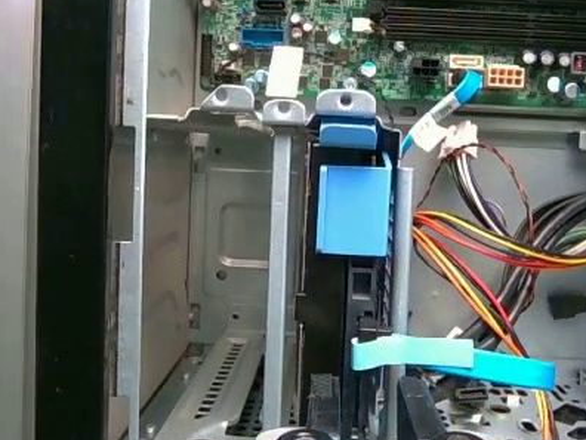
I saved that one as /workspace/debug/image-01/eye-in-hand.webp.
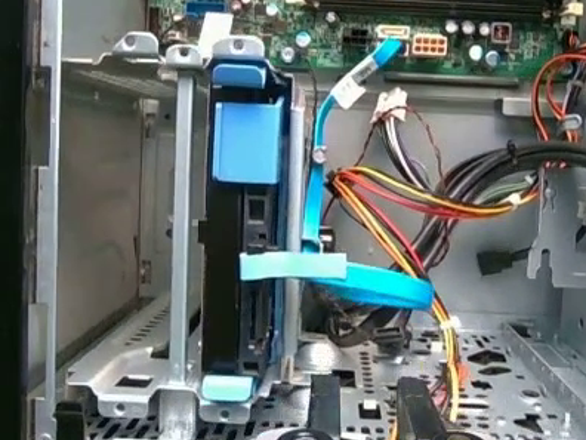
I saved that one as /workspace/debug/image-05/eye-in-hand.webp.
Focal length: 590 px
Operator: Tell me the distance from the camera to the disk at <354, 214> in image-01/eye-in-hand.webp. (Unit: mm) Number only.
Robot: 171
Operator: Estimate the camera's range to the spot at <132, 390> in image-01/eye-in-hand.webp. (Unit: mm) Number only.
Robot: 172
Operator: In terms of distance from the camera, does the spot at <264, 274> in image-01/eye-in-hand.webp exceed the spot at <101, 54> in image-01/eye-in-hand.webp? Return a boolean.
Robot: True
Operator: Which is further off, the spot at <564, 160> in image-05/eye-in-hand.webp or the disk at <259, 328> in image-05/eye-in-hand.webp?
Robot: spot at <564, 160> in image-05/eye-in-hand.webp
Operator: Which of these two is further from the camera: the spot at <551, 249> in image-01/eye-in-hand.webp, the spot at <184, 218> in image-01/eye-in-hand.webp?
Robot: spot at <184, 218> in image-01/eye-in-hand.webp
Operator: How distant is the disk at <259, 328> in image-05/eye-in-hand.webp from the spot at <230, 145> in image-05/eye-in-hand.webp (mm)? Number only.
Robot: 64
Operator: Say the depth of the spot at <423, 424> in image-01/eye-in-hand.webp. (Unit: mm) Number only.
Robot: 126
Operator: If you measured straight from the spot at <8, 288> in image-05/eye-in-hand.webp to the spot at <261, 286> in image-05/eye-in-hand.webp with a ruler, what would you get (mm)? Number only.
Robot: 80
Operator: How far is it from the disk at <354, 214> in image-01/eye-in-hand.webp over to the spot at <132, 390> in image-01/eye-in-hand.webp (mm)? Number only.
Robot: 81
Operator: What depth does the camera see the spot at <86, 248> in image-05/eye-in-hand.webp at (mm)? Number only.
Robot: 275
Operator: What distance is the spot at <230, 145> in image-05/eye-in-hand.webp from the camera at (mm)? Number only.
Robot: 196
